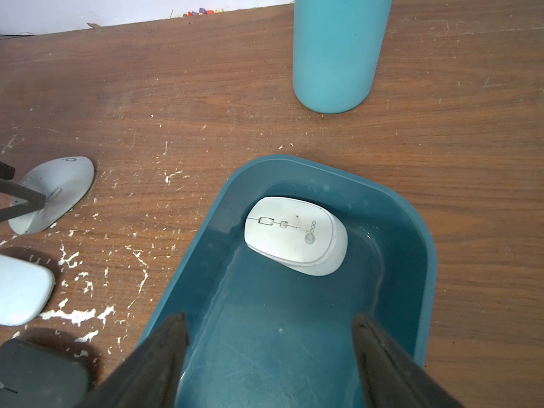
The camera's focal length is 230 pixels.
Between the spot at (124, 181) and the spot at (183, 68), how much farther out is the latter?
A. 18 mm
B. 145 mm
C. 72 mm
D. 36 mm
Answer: C. 72 mm
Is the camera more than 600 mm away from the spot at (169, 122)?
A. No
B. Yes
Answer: A. No
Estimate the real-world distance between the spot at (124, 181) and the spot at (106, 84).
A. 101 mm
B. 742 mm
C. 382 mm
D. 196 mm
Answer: D. 196 mm
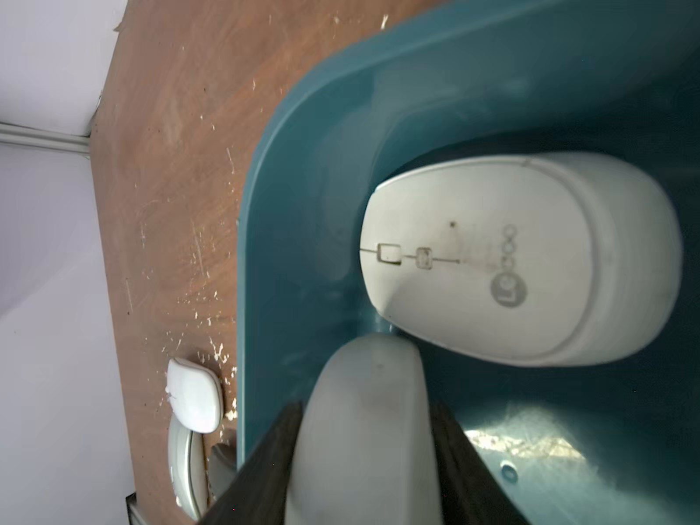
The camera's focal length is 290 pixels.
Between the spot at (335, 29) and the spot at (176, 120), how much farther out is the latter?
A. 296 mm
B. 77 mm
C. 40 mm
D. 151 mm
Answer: D. 151 mm
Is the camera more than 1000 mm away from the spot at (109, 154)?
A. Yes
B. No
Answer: B. No
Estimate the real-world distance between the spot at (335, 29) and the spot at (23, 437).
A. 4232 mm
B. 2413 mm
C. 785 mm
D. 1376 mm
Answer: C. 785 mm
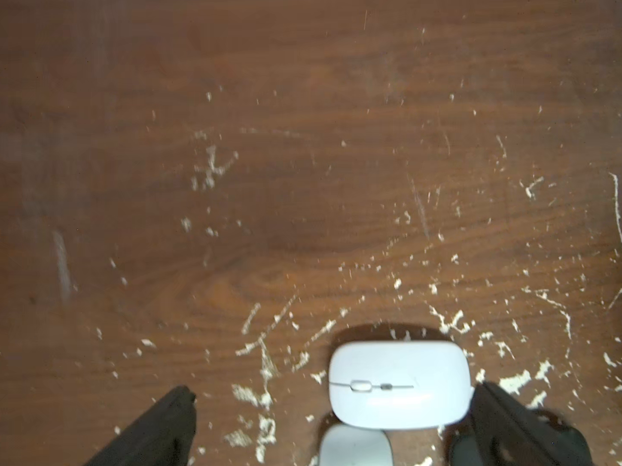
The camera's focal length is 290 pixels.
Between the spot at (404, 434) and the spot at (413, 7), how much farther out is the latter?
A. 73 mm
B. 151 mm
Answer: A. 73 mm
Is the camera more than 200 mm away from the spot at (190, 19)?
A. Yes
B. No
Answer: A. Yes
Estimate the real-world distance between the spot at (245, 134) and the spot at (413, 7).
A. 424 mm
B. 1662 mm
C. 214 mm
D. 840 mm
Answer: C. 214 mm
